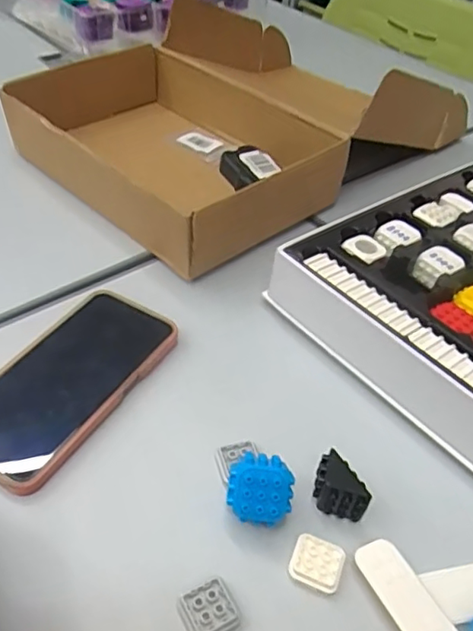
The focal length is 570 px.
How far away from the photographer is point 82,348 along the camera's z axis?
0.407 m

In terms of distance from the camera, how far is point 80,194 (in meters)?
0.566

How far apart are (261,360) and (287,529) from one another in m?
0.136

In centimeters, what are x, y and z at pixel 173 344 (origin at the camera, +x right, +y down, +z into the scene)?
(-4.9, 2.2, 43.0)

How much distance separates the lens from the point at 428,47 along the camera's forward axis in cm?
109.7

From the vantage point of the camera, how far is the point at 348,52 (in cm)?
100.0

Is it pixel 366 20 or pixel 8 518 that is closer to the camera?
pixel 8 518

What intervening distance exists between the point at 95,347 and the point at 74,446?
0.258 ft

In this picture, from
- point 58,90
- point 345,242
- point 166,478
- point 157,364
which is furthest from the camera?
point 58,90

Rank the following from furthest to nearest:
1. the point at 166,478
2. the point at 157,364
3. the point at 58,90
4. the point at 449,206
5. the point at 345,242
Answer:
the point at 58,90 > the point at 449,206 > the point at 345,242 > the point at 157,364 > the point at 166,478

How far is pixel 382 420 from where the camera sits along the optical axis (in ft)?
1.326

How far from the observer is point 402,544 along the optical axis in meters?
0.340

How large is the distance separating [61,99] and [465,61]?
740 mm

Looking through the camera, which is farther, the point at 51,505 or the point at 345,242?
the point at 345,242

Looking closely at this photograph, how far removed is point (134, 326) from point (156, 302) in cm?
4.3

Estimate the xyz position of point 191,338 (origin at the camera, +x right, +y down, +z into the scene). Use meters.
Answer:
(-0.036, 0.018, 0.447)

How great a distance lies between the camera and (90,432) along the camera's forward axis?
1.212 feet

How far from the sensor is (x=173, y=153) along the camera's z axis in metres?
0.642

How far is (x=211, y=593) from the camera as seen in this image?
299 millimetres

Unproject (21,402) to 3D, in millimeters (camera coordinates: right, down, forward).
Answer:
(-145, 59, 374)

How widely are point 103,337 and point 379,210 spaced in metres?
0.260

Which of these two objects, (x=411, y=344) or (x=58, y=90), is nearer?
(x=411, y=344)

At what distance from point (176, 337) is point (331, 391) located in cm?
12.3
